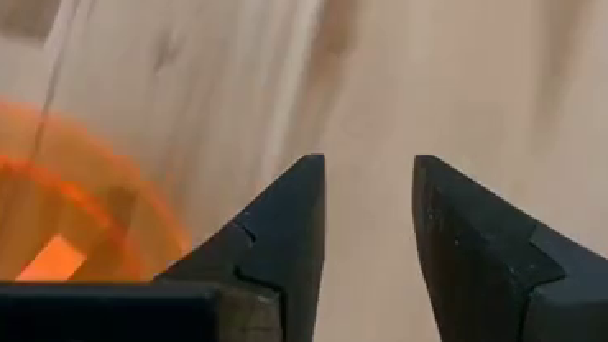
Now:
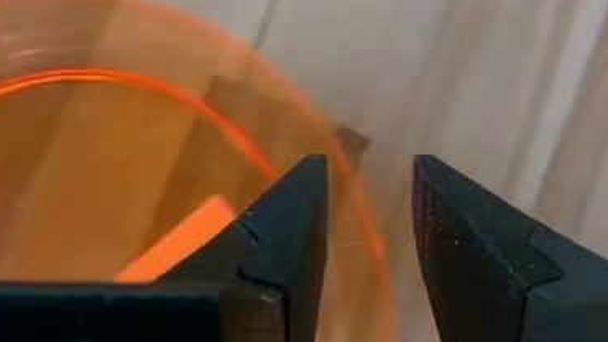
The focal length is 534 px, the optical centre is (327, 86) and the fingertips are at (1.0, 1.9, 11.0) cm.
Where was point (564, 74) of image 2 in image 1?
[277, 122]
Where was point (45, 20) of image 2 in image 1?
out of view
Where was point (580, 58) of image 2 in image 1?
[287, 109]
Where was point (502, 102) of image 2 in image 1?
[237, 145]
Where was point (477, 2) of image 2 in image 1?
[210, 80]
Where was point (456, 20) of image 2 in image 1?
[196, 94]
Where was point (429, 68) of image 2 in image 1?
[181, 127]
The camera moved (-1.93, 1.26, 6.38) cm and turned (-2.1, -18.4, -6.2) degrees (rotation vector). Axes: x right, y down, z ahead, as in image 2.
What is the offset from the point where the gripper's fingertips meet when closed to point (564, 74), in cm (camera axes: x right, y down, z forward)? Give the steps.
Same point in image 1: (277, 122)
Lens distortion: small
Without the rotation = (277, 122) rotated by (2.1, 18.4, 6.2) degrees = (448, 107)
Parallax in x = 448 - 564 = -116 px
Pixels from centre = 448 - 327 = 121 px
Depth = (focal length · move right - pixels from centre · move ahead) / parallax = (534 · (-1.93) - 121 · 6.38) / (-116) = (-1030.62 - 771.98) / (-116) = -1802.6 / (-116) = 15.5 cm
Right of the camera = (x - centre x) · depth / focal length = (564 - 327) · 15.5 / 534 = 6.9 cm
Down from the camera = (y - centre y) · depth / focal length = (74 - 86) · 15.5 / 534 = -0.3 cm
From the fingertips = (right, down, depth) - fingertips = (6.9, -0.3, 15.5) - (1.0, 1.9, 11.0) = (5.9, -2.2, 4.5) cm
Would closing now pinch that exact spot? no
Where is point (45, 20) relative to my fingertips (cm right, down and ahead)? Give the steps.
Same point in image 1: out of view, so can't triangulate
Estimated depth ≈ 14.4 cm
Right of the camera = (x - centre x) · depth / focal length = (45 - 327) · 14.4 / 534 = -7.6 cm
Down from the camera = (y - centre y) · depth / focal length = (20 - 86) · 14.4 / 534 = -1.8 cm
From the fingertips = (right, down, depth) - fingertips = (-7.6, -1.8, 14.4) - (1.0, 1.9, 11.0) = (-8.6, -3.7, 3.4) cm
Would closing now pinch that exact spot? no
